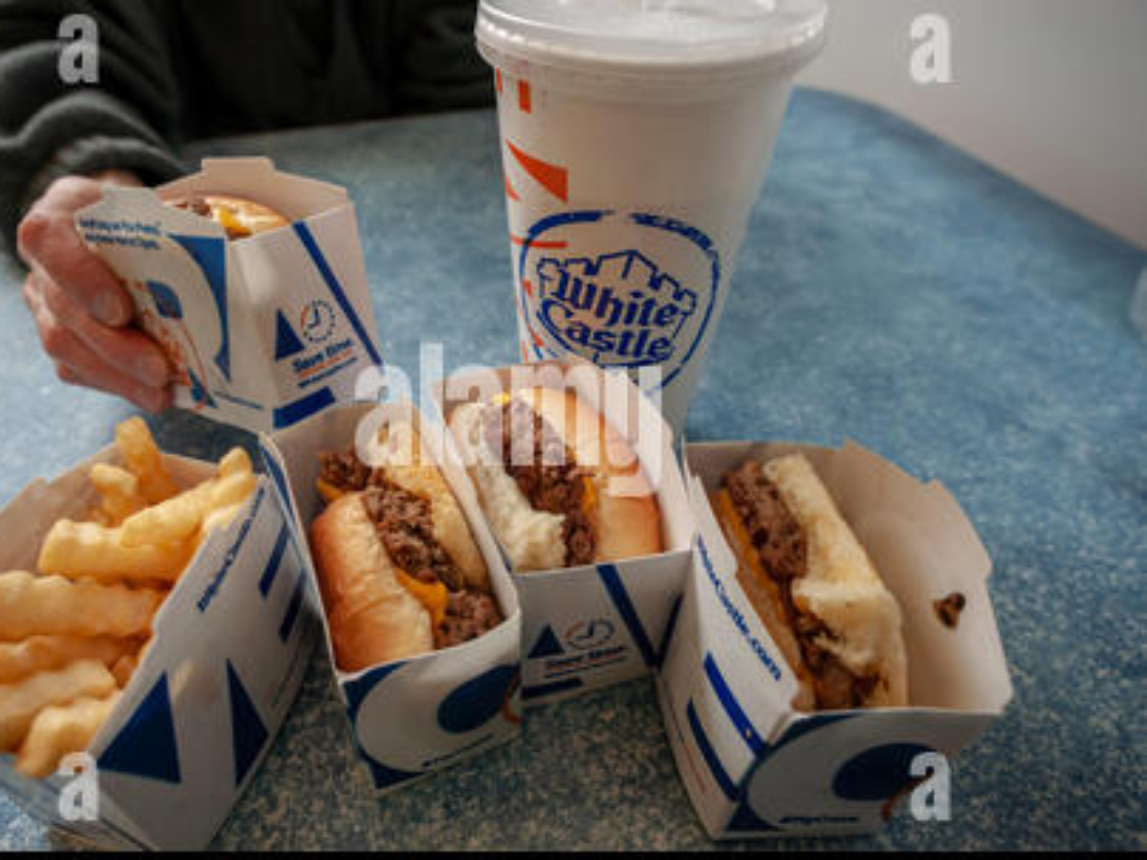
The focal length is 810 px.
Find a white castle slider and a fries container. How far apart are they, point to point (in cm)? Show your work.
White castle slider: pixel (813, 586), depth ≈ 18.8 cm
Fries container: pixel (177, 676), depth ≈ 16.7 cm
Gap in the image plane ≈ 14.0 cm
Depth gap = 18.8 - 16.7 = 2.1 cm
Straight-line distance = √(gap in the image plane² + depth gap²) = √(14.0² + 2.1²) = 14.2 cm
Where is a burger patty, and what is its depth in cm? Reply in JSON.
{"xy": [785, 571], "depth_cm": 19.8}
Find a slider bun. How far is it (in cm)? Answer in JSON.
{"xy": [844, 586], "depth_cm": 18.5}
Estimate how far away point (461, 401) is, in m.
0.231
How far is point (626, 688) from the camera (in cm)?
21.5
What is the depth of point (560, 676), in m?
0.206
